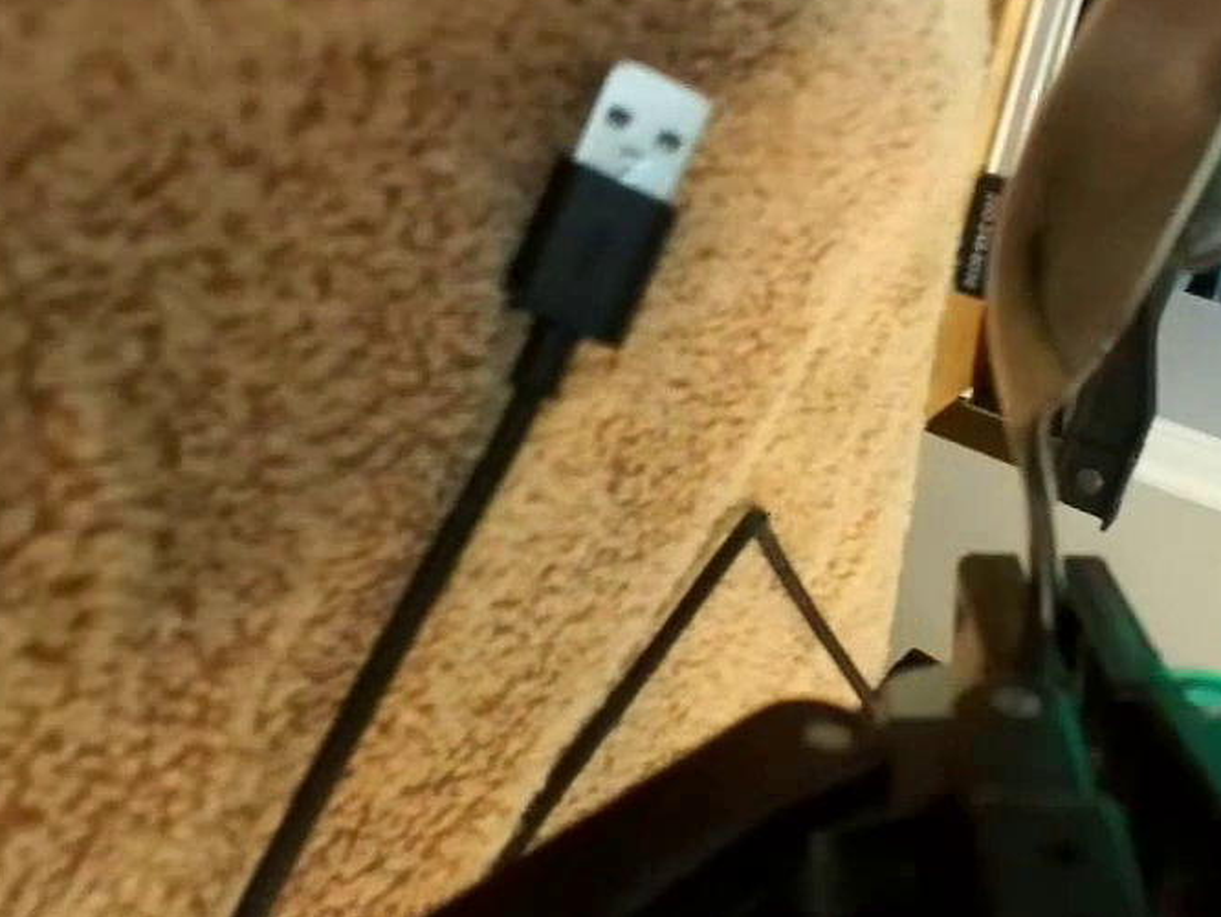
[request] In the real world, how wide is the black USB plug at <600, 217>?
[reply] 0.015 metres
[request] If I'm looking through this camera, how far away is the black USB plug at <600, 217>?
[reply] 0.148 metres
[request] Measure longest side of the black USB plug at <600, 217>.
[reply] 0.038 metres
